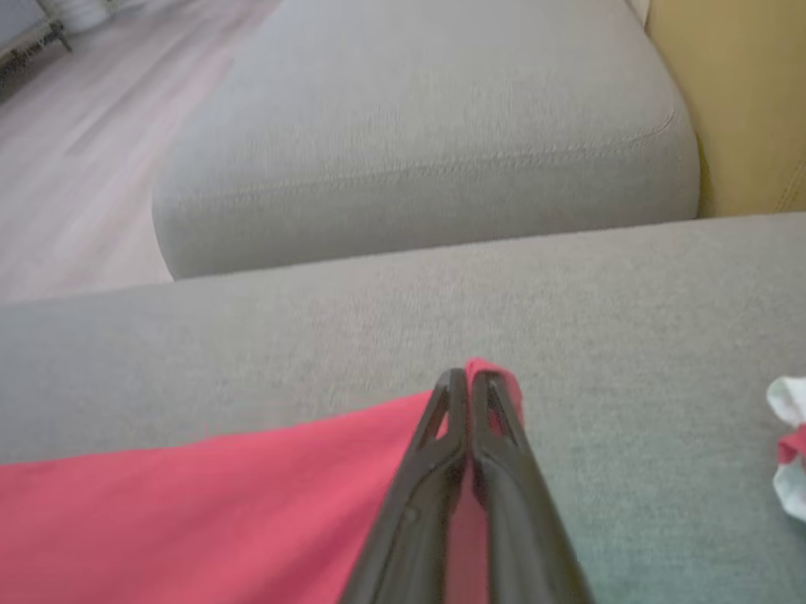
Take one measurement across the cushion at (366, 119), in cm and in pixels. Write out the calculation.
True size ≈ 50.2 cm
Opposite edges: (176, 141), (672, 84)
Size in the image = √((672 − 176)² + (141 − 84)²) = 499 px
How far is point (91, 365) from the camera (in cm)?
23.7
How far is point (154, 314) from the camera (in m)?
0.264
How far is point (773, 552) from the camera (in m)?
0.136
